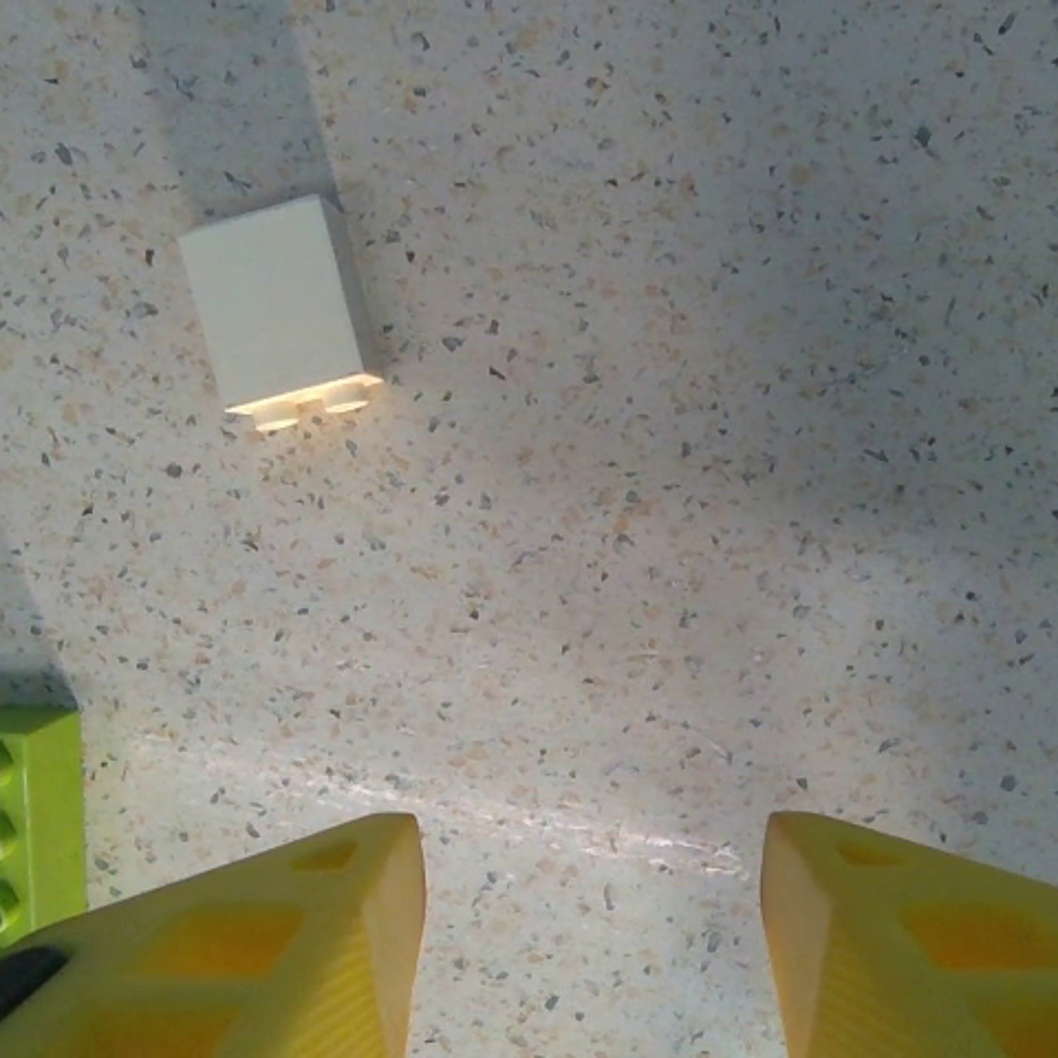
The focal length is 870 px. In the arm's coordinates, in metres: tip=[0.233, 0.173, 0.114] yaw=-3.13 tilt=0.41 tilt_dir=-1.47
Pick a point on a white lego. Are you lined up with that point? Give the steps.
White lego: at (278, 309)
Going straight down, the gripper lands at: (607, 666)
Error right in the image ~ -0.066 m
Error up in the image ~ 0.078 m
Image right, in the arm's axes = (cos(yaw), sin(yaw)) = (cos(-3.13), sin(-3.13)) = (-1.000, -0.012)
Image up, in the arm's axes = (-sin(yaw), cos(yaw)) = (0.012, -1.000)
Move = error right * image right + error up * image up = -0.066 * (-1.000, -0.012) + 0.078 * (0.012, -1.000) = (0.067, -0.077) m
Target = tip + move = (0.233, 0.173) + (0.067, -0.077) = (0.300, 0.096) m
Distance to move = sqrt(0.067**2 + (-0.077)**2) = 0.102 m
Lined up (within 0.02 m)? 0.102 >= 0.02, so no
